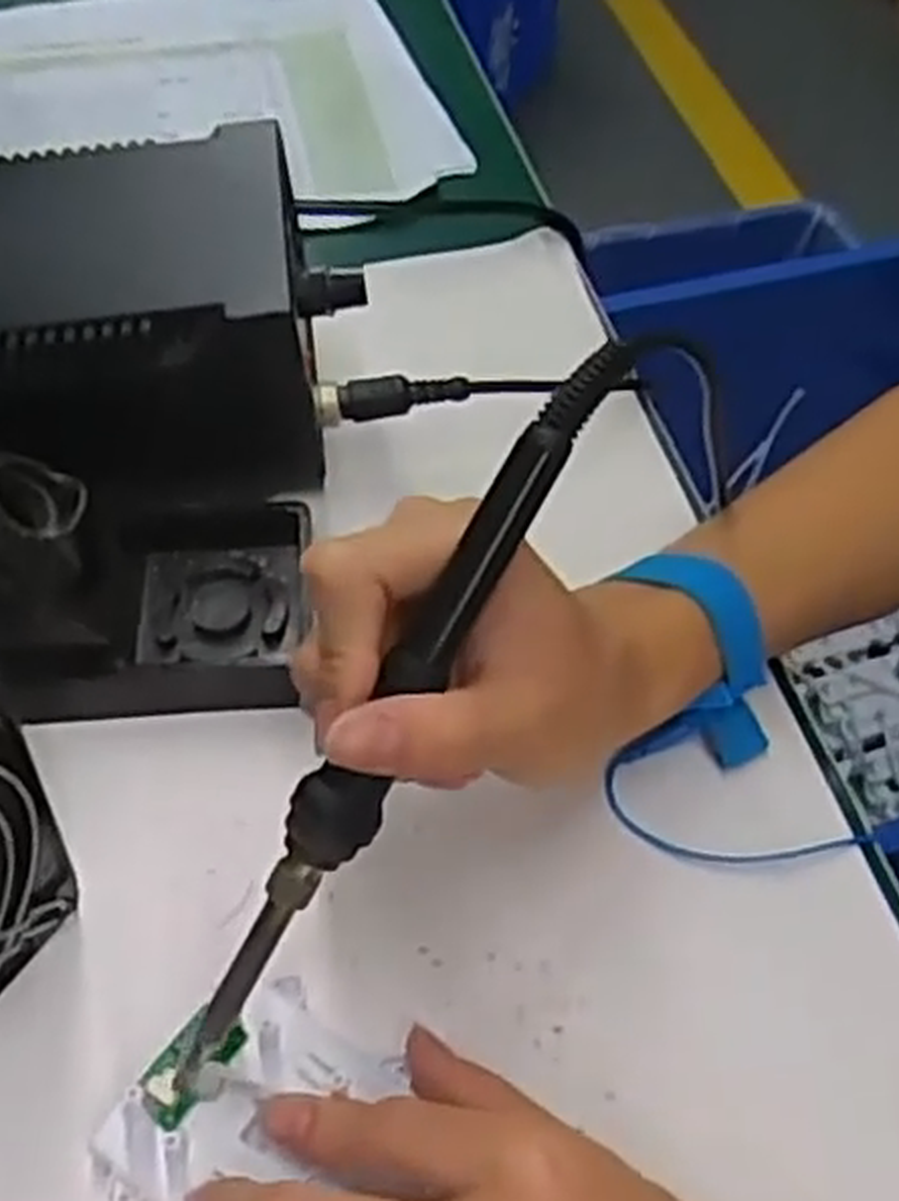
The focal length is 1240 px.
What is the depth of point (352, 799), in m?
0.299
